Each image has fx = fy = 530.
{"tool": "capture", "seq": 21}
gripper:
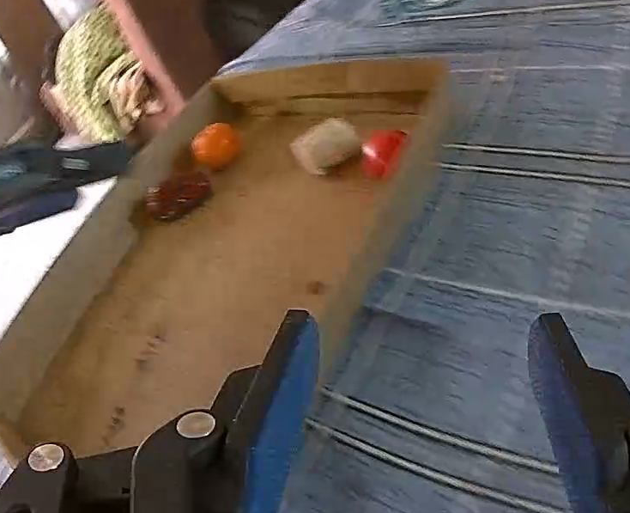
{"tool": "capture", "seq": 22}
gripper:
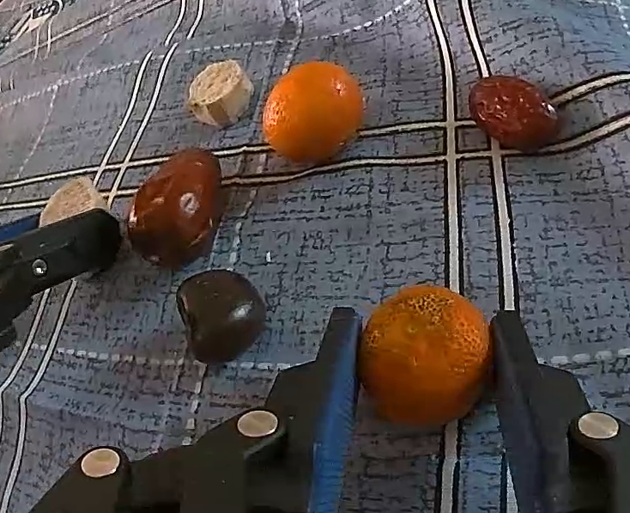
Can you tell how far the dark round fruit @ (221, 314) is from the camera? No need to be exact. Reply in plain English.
Looks like 14 centimeters.
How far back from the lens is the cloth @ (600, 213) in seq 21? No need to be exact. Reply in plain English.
21 centimeters.
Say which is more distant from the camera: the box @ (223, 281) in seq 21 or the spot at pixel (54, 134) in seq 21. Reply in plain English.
The spot at pixel (54, 134) in seq 21 is farther.
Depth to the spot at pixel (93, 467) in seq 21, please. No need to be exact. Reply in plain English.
Roughly 8 centimeters from the viewpoint.
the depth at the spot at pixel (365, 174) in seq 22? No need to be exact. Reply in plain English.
Roughly 17 centimeters.
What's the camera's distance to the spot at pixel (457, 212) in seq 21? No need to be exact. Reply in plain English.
That's 25 centimeters.
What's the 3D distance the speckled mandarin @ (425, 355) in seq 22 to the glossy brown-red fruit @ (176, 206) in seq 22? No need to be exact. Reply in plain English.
approx 9 centimeters
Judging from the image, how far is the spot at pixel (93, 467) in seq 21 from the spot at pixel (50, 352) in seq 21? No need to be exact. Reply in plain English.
Around 27 centimeters.
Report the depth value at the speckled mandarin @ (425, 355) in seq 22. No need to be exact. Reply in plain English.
It's about 10 centimeters away.
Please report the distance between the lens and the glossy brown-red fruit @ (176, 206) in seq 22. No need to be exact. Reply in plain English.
It's about 16 centimeters away.
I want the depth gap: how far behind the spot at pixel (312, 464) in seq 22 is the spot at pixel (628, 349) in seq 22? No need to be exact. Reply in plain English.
Roughly 4 centimeters.
